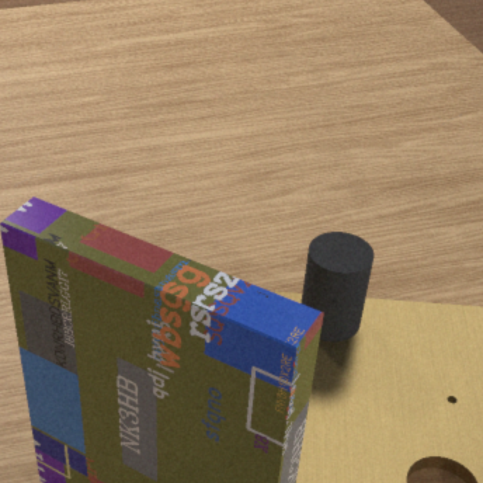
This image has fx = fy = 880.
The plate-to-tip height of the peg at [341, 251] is 6.0 cm.
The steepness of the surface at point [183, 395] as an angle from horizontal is 90 deg.
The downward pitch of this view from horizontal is 39 deg.
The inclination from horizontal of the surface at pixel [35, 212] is 0 deg.
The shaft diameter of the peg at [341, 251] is 4.1 cm.
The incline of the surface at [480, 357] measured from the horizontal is 0 deg.
